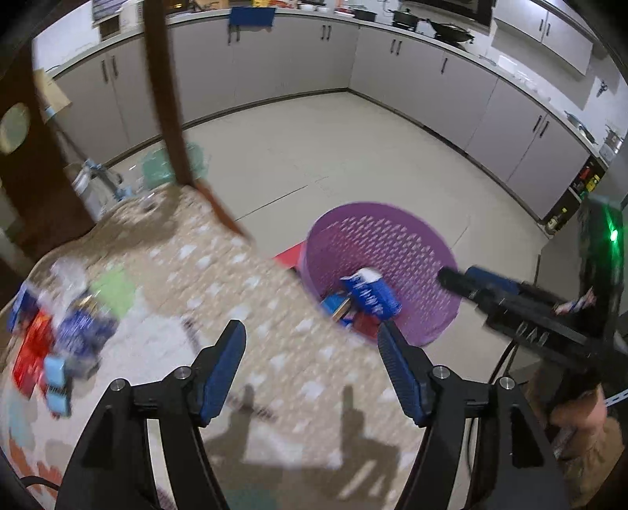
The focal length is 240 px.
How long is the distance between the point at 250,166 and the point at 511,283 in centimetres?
108.0

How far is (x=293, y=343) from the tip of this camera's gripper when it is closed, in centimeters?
7.7

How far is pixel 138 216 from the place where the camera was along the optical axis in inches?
10.48

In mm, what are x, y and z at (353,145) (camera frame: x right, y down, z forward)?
(230, -649, 1235)

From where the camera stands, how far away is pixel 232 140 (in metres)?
1.15

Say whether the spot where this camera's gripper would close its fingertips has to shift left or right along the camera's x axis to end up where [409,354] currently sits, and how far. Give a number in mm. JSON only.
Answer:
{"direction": "right", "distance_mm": 38}

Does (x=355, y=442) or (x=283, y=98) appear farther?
(x=283, y=98)

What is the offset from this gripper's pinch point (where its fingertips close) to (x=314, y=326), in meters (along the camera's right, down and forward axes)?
(0.002, 0.022, 0.074)

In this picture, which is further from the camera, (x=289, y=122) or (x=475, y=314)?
(x=289, y=122)

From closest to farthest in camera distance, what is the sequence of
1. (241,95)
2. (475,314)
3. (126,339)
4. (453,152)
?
(126,339) → (475,314) → (241,95) → (453,152)

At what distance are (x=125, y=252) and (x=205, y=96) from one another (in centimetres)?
141.0

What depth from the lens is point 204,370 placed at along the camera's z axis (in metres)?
0.07

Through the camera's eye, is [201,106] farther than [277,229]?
Yes

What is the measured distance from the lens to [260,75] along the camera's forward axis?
1257 mm

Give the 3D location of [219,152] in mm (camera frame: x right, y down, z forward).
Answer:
(-473, -553, 1079)

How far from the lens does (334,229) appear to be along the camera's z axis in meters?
0.35

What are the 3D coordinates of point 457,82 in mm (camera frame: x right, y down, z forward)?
(1001, -1239, 1095)

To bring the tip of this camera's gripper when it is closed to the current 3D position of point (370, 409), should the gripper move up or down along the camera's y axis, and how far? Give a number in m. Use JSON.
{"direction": "down", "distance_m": 0.079}

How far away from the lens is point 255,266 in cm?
23.3

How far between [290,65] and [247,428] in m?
1.94

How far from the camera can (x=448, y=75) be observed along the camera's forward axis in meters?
1.11

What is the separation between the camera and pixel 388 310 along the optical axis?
0.40m

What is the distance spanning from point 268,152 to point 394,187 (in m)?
0.64

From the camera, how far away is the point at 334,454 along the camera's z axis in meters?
0.14

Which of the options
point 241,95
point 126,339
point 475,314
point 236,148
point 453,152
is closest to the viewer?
point 126,339

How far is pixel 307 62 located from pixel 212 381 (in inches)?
79.55

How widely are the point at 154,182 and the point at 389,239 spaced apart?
728 millimetres
